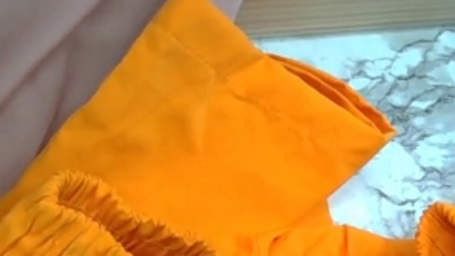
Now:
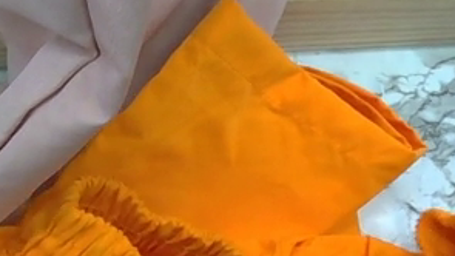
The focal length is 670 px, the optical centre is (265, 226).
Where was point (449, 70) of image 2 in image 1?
[416, 53]
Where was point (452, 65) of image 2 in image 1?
[419, 48]
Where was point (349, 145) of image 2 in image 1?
[316, 134]
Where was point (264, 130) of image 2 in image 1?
[229, 121]
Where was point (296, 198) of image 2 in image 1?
[265, 188]
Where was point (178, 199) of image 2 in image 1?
[143, 194]
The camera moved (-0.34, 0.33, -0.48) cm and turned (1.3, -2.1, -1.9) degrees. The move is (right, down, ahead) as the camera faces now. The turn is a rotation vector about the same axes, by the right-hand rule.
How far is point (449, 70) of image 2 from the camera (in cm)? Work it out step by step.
In image 1: (416, 53)
Lens distortion: small
Corrected for the turn = (416, 53) rotated by (-1.3, 2.1, 1.9) degrees = (447, 73)
Parallax in y = 73 - 70 = 3 px, too small to triangulate
Depth by eye ≈ 45.7 cm
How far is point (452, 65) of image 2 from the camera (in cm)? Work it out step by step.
In image 1: (419, 48)
Lens distortion: small
Corrected for the turn = (419, 48) rotated by (-1.3, 2.1, 1.9) degrees = (450, 68)
Parallax in y = 68 - 65 = 3 px, too small to triangulate
Depth by eye ≈ 46.0 cm
